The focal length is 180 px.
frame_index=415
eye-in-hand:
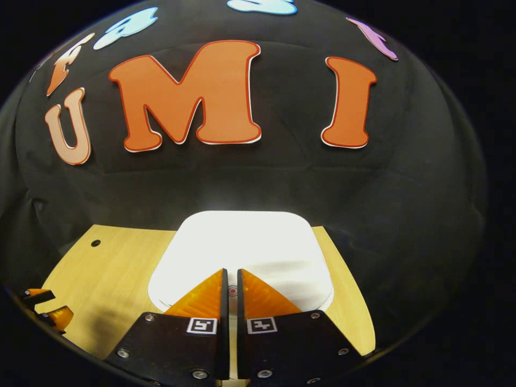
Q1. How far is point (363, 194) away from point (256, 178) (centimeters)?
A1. 39.0 centimeters

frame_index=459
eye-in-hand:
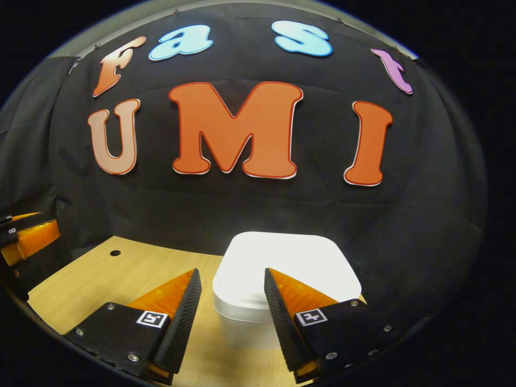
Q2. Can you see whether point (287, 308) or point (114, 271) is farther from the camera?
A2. point (114, 271)

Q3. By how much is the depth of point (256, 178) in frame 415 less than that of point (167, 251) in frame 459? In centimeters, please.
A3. 18.8 centimeters

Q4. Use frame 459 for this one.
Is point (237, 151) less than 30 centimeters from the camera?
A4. no

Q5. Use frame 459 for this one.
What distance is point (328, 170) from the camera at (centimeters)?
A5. 46.3 centimeters

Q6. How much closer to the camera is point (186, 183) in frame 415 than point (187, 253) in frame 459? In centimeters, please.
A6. 20.0 centimeters

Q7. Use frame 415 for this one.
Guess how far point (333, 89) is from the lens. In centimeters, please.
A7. 30.2 centimeters

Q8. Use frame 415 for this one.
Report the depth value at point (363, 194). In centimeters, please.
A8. 53.0 centimeters

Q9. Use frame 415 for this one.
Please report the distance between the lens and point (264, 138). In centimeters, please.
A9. 38.5 centimeters

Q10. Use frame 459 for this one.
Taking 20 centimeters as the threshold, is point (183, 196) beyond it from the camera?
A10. yes

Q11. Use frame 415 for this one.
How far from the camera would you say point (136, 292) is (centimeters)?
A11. 33.7 centimeters

